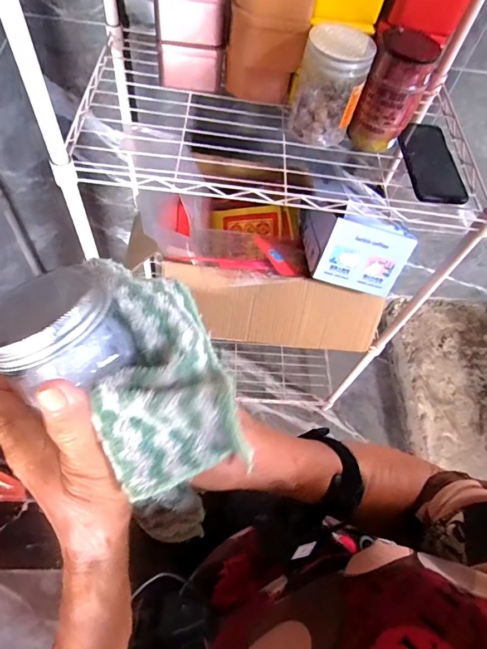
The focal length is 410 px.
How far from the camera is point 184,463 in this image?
0.21 meters

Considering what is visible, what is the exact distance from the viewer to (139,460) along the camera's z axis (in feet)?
0.68

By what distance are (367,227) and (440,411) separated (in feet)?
2.72

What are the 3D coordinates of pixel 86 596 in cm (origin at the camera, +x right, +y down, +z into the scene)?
(-8.7, 15.0, 22.6)

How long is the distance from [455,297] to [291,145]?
102.8cm

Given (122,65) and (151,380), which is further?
(122,65)

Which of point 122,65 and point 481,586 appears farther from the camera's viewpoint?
point 122,65

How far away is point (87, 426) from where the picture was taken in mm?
206

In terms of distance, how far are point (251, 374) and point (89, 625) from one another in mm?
1015

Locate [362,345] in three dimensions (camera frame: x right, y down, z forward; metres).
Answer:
(0.212, 0.038, 0.728)

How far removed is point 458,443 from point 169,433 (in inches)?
46.35

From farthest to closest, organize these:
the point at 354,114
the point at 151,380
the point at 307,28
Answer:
the point at 354,114 > the point at 307,28 > the point at 151,380

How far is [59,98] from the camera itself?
2.558 ft

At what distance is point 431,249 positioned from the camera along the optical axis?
46.59 inches

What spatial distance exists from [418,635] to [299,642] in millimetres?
76

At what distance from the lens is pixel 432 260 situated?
1.20 m

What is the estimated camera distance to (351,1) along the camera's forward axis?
56.7cm

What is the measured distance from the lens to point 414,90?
536mm

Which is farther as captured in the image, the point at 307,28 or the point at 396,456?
the point at 307,28

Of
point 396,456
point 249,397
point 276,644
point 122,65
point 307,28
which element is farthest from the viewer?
point 249,397

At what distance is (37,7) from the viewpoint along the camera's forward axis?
2.181 feet

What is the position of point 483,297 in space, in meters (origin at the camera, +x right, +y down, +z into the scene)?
(0.817, -0.092, 1.389)

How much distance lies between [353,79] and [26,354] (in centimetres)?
51.9
